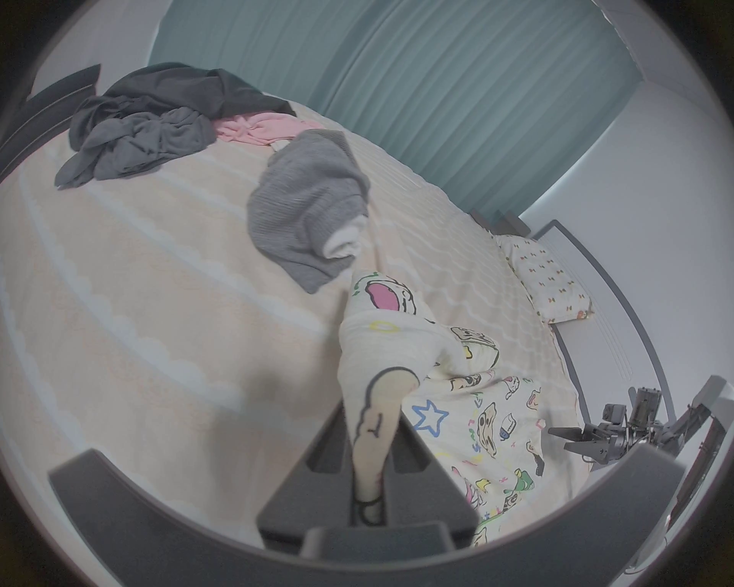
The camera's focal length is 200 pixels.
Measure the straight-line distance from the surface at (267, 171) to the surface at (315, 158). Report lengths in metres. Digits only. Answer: 0.073
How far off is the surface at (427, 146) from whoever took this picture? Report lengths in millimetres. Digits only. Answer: 1109
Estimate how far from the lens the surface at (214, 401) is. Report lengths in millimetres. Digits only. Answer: 91
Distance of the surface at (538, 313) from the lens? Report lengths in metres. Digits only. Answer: 0.729
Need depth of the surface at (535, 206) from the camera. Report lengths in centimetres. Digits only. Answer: 124.7
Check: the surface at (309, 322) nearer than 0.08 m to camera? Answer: no
